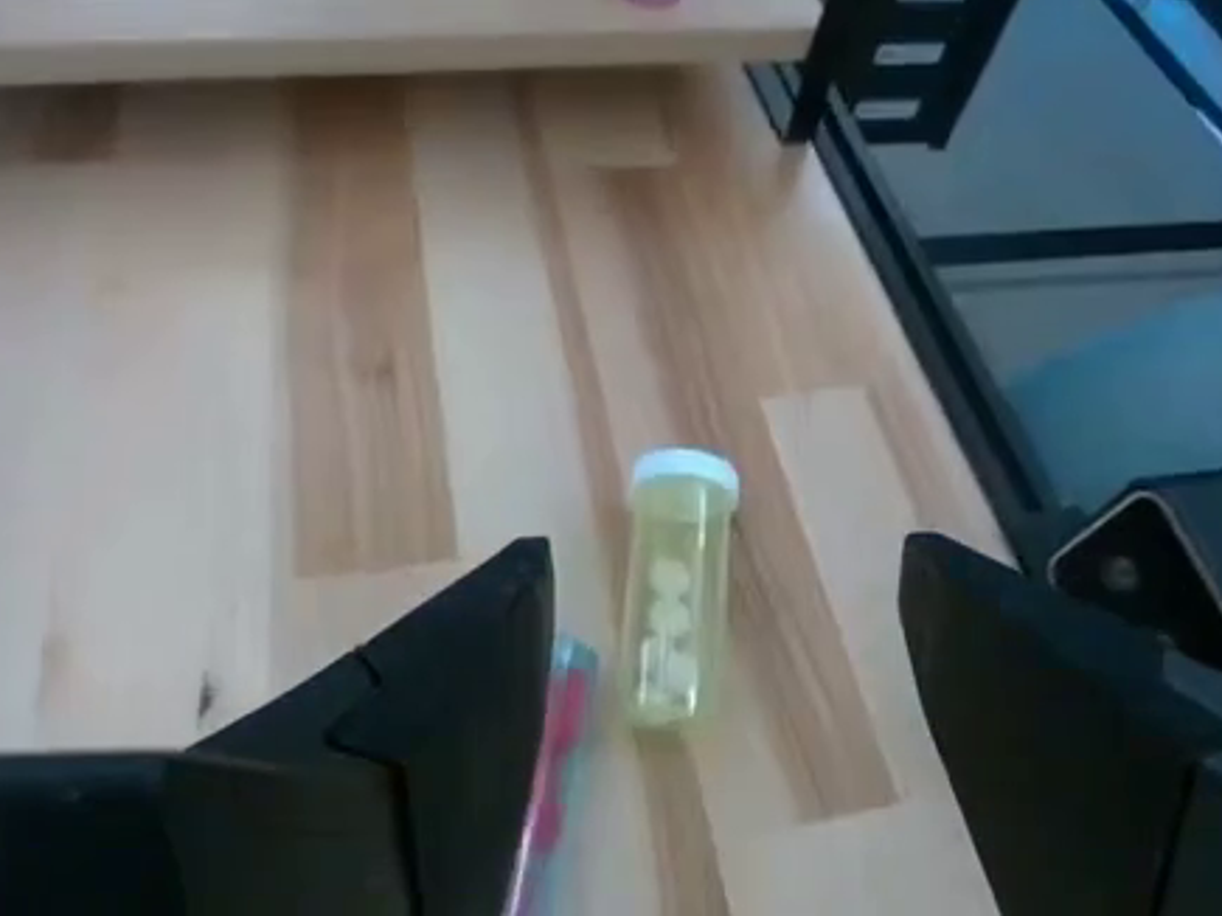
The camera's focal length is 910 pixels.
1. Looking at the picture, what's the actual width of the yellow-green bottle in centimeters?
2.4
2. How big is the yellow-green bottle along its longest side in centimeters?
6.1
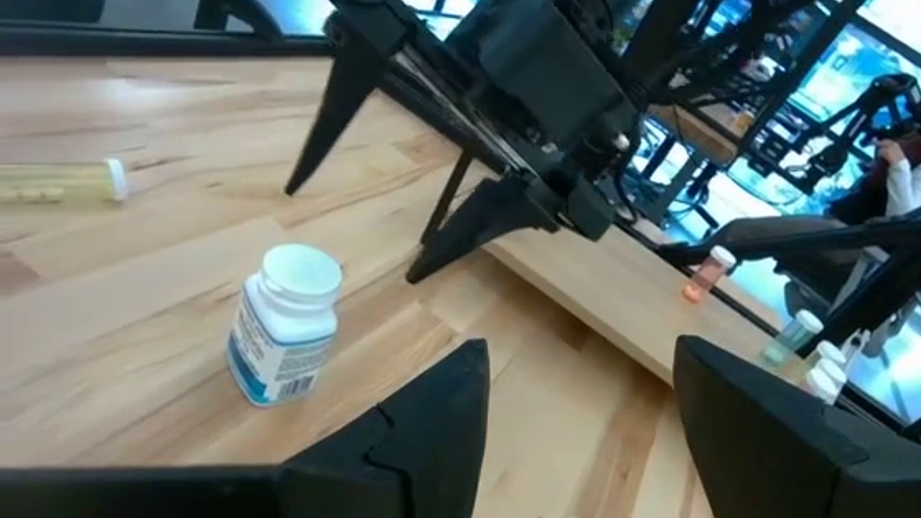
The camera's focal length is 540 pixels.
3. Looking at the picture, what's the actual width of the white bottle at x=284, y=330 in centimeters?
5.2
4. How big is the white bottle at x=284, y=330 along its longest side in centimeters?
9.1
